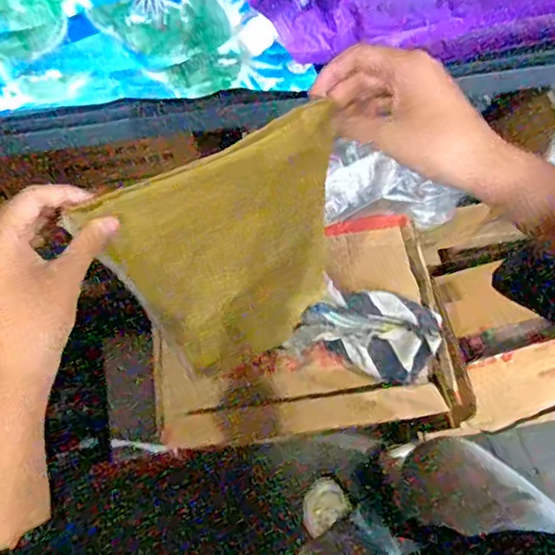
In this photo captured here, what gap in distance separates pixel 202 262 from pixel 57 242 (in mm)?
302

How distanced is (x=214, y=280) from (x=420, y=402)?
270 millimetres

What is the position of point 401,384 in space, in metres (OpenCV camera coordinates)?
(0.139, 0.120, 0.623)

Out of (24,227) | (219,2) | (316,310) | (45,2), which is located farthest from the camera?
(316,310)

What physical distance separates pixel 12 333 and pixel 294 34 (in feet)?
1.08

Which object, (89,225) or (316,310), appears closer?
(89,225)

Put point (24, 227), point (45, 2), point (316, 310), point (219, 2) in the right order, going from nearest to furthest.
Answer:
1. point (24, 227)
2. point (45, 2)
3. point (219, 2)
4. point (316, 310)

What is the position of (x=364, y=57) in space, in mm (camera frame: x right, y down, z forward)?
(54, -136, 342)

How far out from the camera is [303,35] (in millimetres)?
472

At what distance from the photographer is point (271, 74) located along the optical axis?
0.52 m

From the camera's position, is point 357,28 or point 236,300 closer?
point 357,28

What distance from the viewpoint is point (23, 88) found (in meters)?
0.50

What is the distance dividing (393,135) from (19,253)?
22.9cm

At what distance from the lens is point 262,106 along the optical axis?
58.5cm

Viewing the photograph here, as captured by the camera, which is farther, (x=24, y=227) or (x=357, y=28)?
(x=357, y=28)

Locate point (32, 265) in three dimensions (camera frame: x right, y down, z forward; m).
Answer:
(-0.138, -0.007, 0.311)

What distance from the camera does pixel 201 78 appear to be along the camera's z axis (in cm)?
52.4

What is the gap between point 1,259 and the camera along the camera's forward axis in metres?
0.30

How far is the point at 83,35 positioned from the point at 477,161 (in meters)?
0.34

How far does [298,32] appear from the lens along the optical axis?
1.542 ft

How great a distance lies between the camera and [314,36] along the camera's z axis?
0.47 meters

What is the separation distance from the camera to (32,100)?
1.711 ft

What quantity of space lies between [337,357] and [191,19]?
376mm
